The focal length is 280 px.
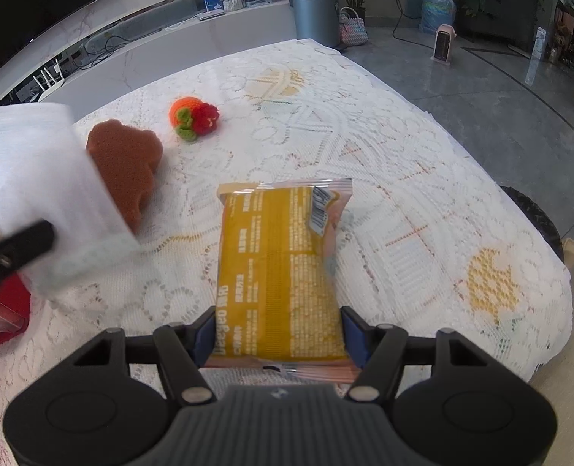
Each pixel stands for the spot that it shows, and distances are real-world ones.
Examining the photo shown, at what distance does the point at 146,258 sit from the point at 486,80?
6.010 ft

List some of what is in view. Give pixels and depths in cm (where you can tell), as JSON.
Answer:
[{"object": "white sheet", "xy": [46, 187]}, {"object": "yellow snack packet", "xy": [282, 263], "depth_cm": 12.1}, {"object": "brown sponge", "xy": [127, 168], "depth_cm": 20.6}]

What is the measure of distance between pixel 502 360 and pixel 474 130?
1084 mm

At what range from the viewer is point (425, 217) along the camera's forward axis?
0.642 ft

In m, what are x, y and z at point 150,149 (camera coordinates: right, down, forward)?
(-0.126, -0.078, 0.235)

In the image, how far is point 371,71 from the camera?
1.19 meters

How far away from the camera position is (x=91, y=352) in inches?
2.59

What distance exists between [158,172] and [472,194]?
0.29 metres

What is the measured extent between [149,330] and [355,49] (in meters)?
1.73

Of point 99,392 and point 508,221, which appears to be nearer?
point 99,392

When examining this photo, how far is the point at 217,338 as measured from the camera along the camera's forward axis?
0.360 ft

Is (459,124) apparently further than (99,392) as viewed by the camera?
Yes

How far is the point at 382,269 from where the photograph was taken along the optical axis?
176 millimetres

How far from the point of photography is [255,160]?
246 millimetres

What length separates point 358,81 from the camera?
32.2 cm

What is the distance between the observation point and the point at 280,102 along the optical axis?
0.991 ft

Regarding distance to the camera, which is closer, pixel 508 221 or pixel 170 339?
pixel 170 339

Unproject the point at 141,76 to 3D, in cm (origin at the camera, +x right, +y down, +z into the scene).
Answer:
(-80.0, -88.1, 126.3)
